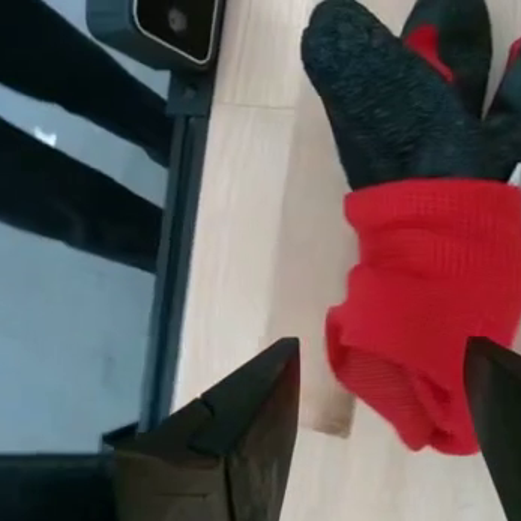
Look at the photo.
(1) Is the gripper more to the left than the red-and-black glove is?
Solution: yep
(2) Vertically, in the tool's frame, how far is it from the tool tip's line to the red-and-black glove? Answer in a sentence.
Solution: Shift 0.005 m up to line up.
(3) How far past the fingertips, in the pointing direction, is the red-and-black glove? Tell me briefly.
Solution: 0.034 m ahead.
